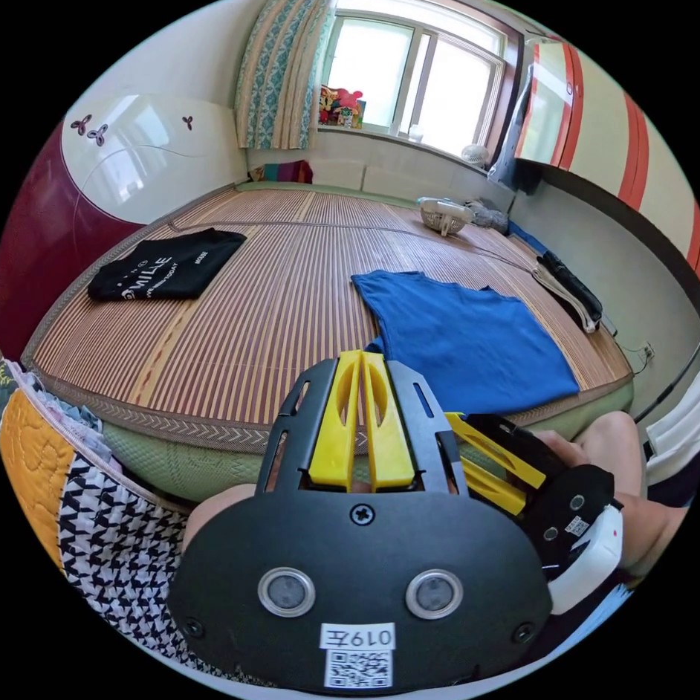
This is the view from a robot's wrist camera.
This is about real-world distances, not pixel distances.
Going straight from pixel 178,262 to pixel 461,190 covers 3.88 m.
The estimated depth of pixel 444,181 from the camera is 2.45 m.
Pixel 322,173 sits 2.33 m from the camera.
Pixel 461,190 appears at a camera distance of 2.52 m.
